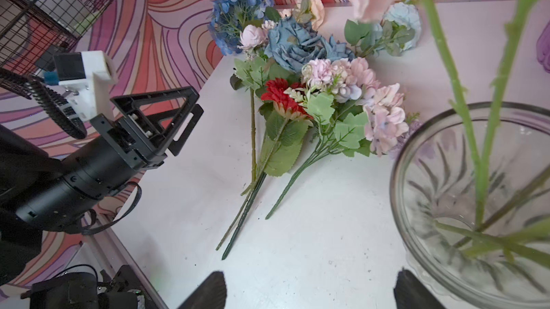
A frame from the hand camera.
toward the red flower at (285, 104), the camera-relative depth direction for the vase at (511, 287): farther
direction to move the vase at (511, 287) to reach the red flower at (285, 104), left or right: left
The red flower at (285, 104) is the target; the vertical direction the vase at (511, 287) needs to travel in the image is up.
